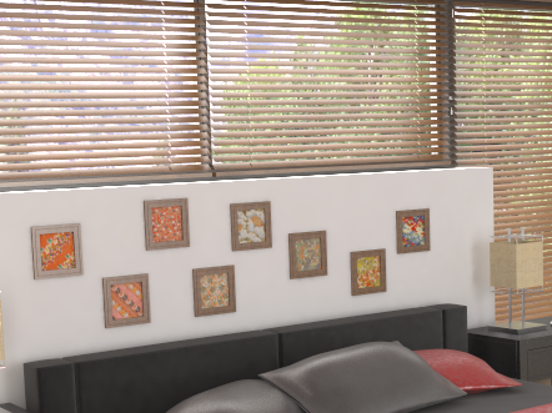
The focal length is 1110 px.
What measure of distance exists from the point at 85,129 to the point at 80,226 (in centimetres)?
51

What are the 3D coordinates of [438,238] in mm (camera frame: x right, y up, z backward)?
(778, -158, -5332)

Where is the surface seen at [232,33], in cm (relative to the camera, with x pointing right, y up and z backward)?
(-19, 76, -497)

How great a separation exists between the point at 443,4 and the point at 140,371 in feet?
8.49

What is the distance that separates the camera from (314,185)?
490 centimetres

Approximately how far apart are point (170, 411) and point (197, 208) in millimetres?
1008

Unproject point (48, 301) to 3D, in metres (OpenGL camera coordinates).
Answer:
(-0.87, -0.36, -4.19)

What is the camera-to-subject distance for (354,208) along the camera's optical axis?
503cm

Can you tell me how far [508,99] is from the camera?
5.99 meters

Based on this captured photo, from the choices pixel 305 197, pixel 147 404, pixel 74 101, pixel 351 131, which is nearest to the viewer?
pixel 147 404

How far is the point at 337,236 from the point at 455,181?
752 mm

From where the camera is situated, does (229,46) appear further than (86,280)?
Yes

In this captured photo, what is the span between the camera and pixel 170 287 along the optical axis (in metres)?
4.49

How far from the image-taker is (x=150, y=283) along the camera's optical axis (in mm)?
4444

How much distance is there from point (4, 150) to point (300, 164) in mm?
1444

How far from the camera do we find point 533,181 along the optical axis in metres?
6.19

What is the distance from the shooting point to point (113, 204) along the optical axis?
434 cm

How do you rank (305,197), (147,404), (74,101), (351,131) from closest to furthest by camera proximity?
(147,404) → (74,101) → (305,197) → (351,131)

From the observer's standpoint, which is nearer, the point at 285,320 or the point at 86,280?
the point at 86,280

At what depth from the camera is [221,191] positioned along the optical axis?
182 inches

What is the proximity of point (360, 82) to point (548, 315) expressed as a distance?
1793 millimetres

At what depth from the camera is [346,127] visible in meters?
5.43

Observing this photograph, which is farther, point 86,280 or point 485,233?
point 485,233
